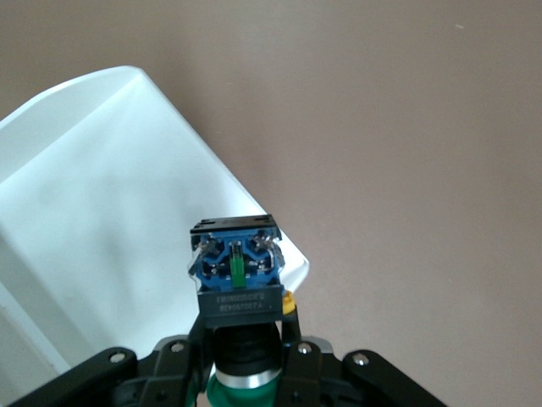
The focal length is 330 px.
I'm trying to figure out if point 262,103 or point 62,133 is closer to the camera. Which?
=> point 62,133
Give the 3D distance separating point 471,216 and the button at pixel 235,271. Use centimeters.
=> 38.0
